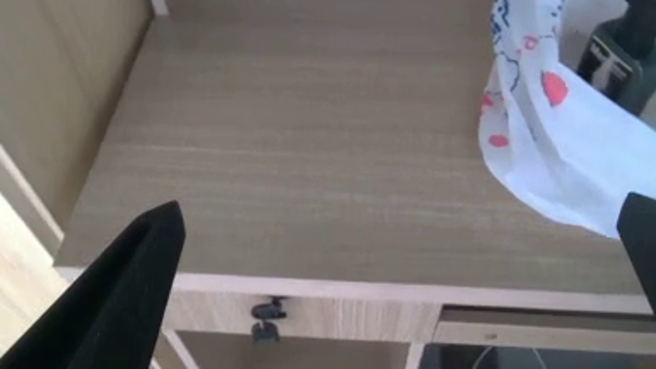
real distance the counter at (313,180) to the bag at (569,128): 211mm
Distance (the spot at pixel (281,146), the spot at pixel (275,240)): 103mm
viewer distance to the counter at (313,180): 496mm
the bag at (569,128) depth value: 429mm
camera range to the spot at pixel (292,222): 466mm
shallower of the spot at pixel (275,240) and the spot at pixel (224,29): the spot at pixel (275,240)
